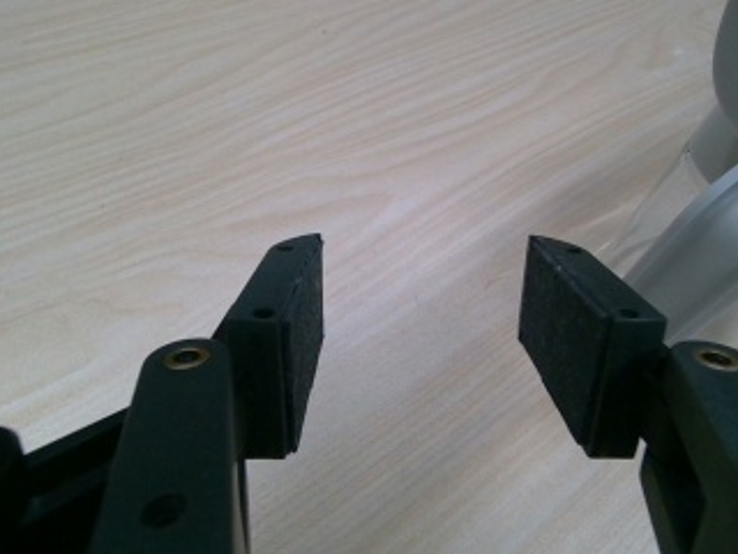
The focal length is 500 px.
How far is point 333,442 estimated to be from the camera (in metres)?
0.158

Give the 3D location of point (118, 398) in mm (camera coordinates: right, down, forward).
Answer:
(-79, 38, 161)

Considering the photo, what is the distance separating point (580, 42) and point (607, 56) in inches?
0.76

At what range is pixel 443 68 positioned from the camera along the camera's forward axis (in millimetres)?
277

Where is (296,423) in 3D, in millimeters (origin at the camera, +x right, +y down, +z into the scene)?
(-12, 25, 86)

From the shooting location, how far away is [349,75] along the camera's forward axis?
0.266 m

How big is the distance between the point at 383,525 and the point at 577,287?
0.097 metres

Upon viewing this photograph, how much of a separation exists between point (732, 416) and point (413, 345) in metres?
0.122

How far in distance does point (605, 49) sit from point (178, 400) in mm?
331

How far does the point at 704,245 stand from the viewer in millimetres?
113

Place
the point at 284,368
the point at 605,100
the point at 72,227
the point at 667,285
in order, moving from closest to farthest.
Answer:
the point at 284,368, the point at 667,285, the point at 72,227, the point at 605,100

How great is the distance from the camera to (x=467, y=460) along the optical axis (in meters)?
0.157

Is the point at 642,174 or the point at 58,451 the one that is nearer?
the point at 58,451

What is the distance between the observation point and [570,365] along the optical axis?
0.088m

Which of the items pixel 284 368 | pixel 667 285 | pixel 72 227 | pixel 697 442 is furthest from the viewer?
pixel 72 227

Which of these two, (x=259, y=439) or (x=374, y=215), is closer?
(x=259, y=439)

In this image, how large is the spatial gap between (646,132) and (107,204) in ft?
0.859

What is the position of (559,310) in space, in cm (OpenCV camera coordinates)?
(3.6, 0.6, 9.3)

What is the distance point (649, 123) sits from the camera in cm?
26.3

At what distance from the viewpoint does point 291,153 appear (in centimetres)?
22.9

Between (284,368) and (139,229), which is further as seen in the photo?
(139,229)

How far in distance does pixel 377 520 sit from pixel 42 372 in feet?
0.381

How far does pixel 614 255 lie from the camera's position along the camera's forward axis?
7.84 inches
